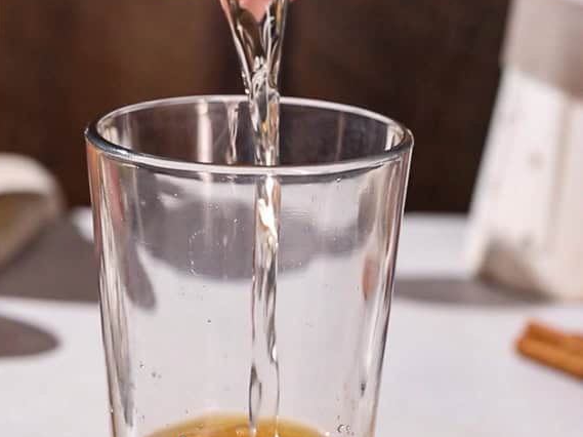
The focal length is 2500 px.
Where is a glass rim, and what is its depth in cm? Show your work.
Position in the image: (246, 168)
Opposite edges: (86, 138), (411, 146)
Apparent size = sqrt((411 - 86)^2 + (146 - 138)^2) = 325 px
Real size ≈ 8.3 cm
Distance from the camera = focal length * real size / apparent size = 2500 * 8.3 / 325 = 63.8 cm
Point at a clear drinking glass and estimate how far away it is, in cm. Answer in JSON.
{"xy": [190, 378], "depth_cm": 65.5}
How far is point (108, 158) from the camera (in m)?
0.652
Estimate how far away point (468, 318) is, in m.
0.994
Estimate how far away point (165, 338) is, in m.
0.655
